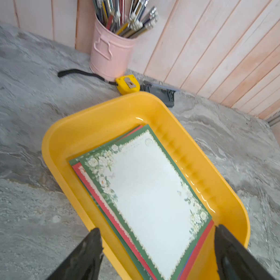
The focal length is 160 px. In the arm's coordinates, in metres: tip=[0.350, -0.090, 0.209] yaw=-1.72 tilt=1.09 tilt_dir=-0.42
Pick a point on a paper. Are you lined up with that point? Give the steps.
Paper: pixel (151, 194)
Spot straight below the gripper: (100, 242)
Error right in the picture ≈ 0.082 m
Error up in the picture ≈ 0.077 m
Picture right, in the arm's axes = (cos(yaw), sin(yaw)) = (cos(-1.72), sin(-1.72)) = (-0.149, -0.989)
Picture up, in the arm's axes = (-sin(yaw), cos(yaw)) = (0.989, -0.149)
Move = error right × picture right + error up × picture up = 0.082 × (-0.149, -0.989) + 0.077 × (0.989, -0.149) = (0.064, -0.093) m
Goal = tip + move = (0.350, -0.090) + (0.064, -0.093) = (0.414, -0.183) m
Length of the move = √(0.064² + (-0.093)²) = 0.113 m
Lined up (within 0.02 m)? 0.113 ≥ 0.02, so no
